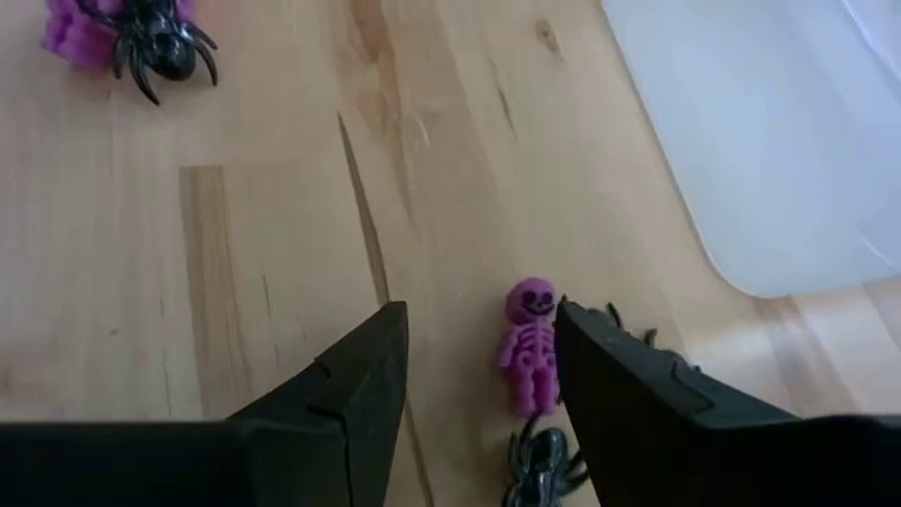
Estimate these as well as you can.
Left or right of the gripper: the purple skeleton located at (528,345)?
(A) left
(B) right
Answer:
(B)
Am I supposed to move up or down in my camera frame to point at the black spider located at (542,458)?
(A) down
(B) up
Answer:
(A)
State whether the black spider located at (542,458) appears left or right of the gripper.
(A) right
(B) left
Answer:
(A)
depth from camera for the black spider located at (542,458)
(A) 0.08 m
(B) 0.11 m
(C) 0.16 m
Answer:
(B)
